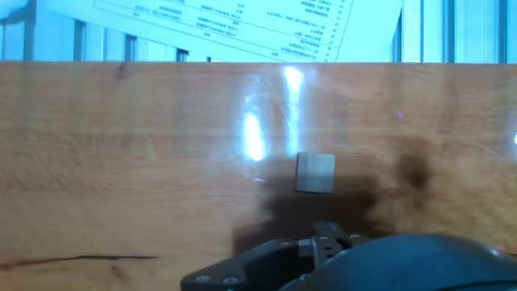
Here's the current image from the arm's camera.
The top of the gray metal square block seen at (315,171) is 0.028 meters above the table.
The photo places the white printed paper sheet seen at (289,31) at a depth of 0.316 meters.
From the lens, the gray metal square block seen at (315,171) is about 0.285 meters away.
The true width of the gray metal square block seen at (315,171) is 0.028 meters.
